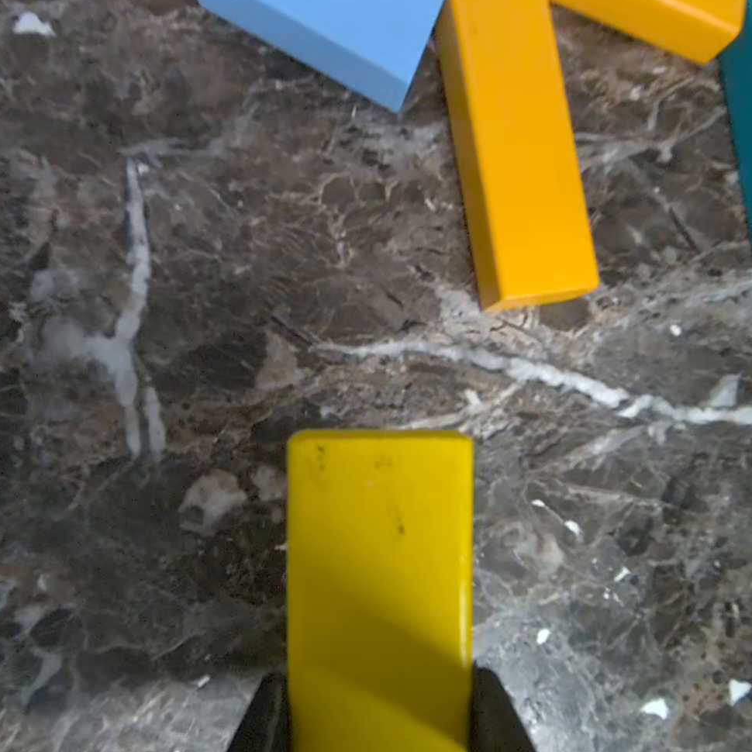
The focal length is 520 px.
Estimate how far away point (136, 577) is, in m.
0.127
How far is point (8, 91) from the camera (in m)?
0.130
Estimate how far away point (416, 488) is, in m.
0.082
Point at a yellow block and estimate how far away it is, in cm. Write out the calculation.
Location: (382, 487)
Endpoints: (288, 654), (470, 654)
Size in pixels = 470 − 288 = 182 px
Real size ≈ 2.9 cm
Depth = focal length × real size ÷ size in pixels = 520 × 2.9 ÷ 182 = 8.3 cm
